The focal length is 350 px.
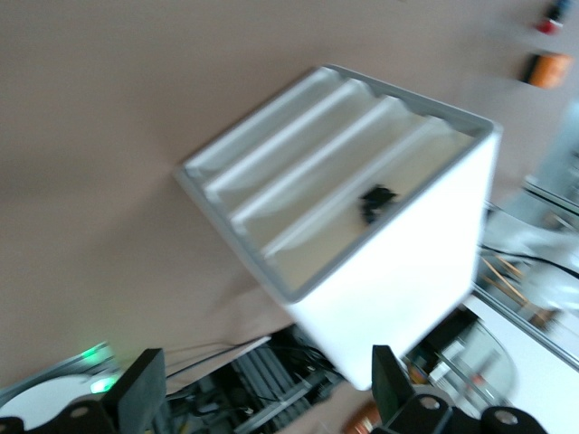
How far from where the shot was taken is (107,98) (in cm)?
39.0

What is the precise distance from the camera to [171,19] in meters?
0.385

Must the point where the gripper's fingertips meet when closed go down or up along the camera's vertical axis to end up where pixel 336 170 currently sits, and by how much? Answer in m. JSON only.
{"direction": "up", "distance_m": 0.122}

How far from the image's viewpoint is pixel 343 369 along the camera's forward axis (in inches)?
17.50

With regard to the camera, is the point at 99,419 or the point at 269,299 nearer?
the point at 99,419

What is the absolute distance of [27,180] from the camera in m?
0.387

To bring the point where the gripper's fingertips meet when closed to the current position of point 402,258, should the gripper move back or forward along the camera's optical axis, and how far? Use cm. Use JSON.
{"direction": "forward", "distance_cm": 20.7}

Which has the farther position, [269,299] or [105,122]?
[269,299]

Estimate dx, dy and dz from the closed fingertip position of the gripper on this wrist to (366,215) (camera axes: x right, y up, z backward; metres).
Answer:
(0.091, 0.068, -0.214)

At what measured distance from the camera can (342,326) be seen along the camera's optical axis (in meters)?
0.375

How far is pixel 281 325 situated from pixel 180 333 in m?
0.282

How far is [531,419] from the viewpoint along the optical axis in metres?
0.094

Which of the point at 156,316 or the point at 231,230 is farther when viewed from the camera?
the point at 156,316

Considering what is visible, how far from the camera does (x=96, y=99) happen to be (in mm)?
383

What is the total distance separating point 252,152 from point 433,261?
10.32 inches

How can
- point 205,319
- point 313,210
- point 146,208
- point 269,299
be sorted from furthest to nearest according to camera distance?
1. point 269,299
2. point 205,319
3. point 146,208
4. point 313,210

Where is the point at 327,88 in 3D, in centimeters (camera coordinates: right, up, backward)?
(5.1, 19.7, -51.8)

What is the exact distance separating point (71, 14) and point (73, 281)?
13.08 inches

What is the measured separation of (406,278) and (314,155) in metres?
0.178

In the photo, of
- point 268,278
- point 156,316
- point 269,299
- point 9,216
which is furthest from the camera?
point 269,299

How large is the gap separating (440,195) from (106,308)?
1.643ft

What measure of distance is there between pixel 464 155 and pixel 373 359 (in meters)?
0.273

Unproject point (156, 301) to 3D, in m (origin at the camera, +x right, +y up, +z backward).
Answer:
(-0.230, -0.136, -0.590)

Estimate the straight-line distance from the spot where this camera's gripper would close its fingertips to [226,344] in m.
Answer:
0.665

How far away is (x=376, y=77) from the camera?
611 mm

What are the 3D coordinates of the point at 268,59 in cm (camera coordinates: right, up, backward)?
(-3.3, 22.1, -47.7)

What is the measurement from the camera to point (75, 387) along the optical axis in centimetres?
55.4
